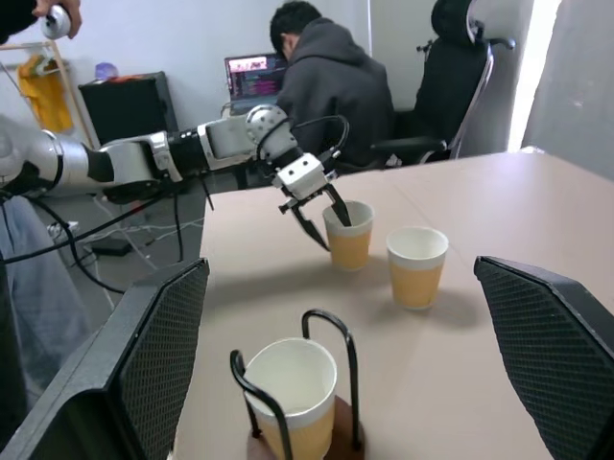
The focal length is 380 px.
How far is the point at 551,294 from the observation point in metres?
0.075

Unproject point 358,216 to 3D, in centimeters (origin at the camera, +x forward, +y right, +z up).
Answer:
(53.8, 7.9, 2.0)

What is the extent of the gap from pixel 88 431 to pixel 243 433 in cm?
32.3

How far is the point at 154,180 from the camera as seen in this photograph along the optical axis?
0.476m

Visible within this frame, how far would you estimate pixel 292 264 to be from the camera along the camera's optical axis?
0.558m

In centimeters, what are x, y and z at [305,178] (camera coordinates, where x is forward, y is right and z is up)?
(43.4, 0.3, 5.9)

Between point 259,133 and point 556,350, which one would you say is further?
point 259,133

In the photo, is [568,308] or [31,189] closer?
[568,308]

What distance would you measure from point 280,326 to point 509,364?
38.3 cm

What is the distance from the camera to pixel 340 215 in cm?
50.1

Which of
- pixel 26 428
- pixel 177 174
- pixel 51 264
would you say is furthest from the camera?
pixel 51 264

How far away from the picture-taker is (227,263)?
57.6cm

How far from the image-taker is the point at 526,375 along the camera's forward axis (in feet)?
0.268

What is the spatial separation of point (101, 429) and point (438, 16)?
1.514 metres

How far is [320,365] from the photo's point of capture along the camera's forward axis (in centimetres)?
29.6

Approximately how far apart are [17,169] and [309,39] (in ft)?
3.826

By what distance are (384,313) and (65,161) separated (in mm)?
397

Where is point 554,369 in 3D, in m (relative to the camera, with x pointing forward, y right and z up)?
(0.073, 0.049, -0.027)

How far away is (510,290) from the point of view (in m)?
0.088

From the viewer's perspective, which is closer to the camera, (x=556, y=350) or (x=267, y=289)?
(x=556, y=350)

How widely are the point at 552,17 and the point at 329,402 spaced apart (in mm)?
1141

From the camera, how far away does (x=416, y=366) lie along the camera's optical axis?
38.7 centimetres

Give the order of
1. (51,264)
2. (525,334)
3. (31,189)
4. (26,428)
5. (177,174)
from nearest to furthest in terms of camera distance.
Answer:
(26,428) < (525,334) < (31,189) < (177,174) < (51,264)
